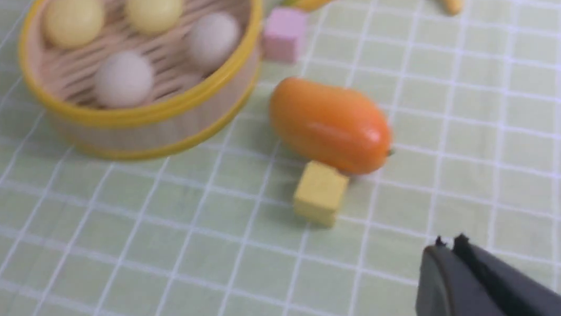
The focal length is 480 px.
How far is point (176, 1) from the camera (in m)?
0.482
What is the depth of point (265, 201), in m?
0.407
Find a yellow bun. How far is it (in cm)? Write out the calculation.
Position in the image: (75, 10)
Edge pixels: (43, 24), (104, 14)
Apparent size = √((104 − 43)² + (24 − 14)²) = 62 px
Real size ≈ 5.9 cm
Distance = focal length × real size ÷ apparent size = 480 × 5.9 ÷ 62 = 45.7 cm
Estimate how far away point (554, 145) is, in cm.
40.1
